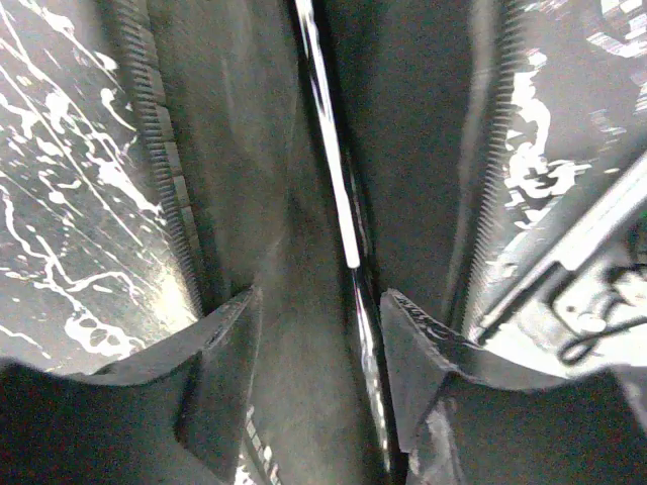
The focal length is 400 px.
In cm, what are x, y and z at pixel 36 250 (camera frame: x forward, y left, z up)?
(25.2, 18.6, -0.3)

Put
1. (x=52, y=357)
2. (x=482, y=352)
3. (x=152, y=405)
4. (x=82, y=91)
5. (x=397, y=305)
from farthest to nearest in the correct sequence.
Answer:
(x=52, y=357), (x=82, y=91), (x=397, y=305), (x=482, y=352), (x=152, y=405)

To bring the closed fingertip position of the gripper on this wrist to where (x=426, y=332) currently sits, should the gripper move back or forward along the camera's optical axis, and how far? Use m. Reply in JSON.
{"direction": "back", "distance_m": 0.051}

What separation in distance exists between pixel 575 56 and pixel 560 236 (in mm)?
129

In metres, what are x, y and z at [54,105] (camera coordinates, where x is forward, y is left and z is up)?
(0.235, 0.163, 0.085)

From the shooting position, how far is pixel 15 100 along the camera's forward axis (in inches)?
9.13

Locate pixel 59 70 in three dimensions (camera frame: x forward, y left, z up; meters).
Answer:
(0.231, 0.158, 0.105)

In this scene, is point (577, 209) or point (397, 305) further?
point (577, 209)

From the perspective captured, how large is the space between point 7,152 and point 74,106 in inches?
1.95

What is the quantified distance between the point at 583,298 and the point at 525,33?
199mm

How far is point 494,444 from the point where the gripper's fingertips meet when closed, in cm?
9.6

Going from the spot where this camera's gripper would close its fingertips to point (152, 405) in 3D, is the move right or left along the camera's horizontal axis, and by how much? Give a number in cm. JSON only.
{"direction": "left", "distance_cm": 2.0}

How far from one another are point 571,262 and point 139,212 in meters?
0.32

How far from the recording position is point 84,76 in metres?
0.23

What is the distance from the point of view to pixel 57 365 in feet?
0.89

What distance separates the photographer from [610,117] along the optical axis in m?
0.28

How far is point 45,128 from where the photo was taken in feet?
0.78

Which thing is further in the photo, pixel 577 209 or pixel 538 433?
pixel 577 209

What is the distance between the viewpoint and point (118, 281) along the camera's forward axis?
263 millimetres

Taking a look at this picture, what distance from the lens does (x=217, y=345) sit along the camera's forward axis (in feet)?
0.30

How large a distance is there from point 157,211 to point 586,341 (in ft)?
1.11

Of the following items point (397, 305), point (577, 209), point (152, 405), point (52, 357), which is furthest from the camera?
point (577, 209)

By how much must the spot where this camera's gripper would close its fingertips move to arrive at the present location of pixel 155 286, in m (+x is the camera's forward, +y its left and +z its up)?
(0.118, 0.114, -0.008)

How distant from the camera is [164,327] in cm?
27.4

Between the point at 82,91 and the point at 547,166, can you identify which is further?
the point at 547,166

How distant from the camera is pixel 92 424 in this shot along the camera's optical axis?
0.04 meters

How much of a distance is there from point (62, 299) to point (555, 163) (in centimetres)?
35.8
